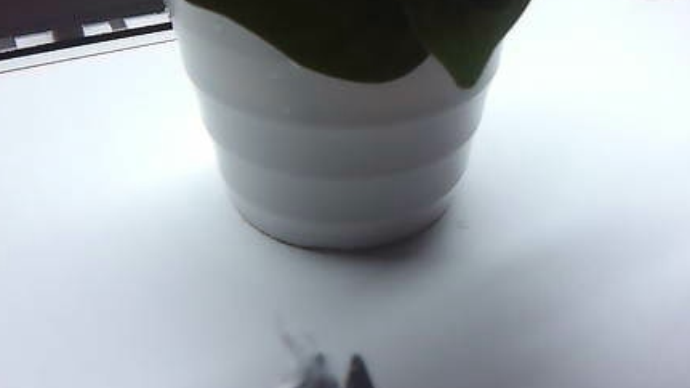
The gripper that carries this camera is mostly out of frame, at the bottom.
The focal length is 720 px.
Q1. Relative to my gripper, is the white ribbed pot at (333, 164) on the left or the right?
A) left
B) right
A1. A

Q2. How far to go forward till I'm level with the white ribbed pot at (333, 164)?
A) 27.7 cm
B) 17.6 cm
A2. B

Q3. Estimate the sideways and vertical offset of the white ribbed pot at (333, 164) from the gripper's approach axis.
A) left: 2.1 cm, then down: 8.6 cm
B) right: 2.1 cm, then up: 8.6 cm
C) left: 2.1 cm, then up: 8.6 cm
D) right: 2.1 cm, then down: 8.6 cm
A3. A

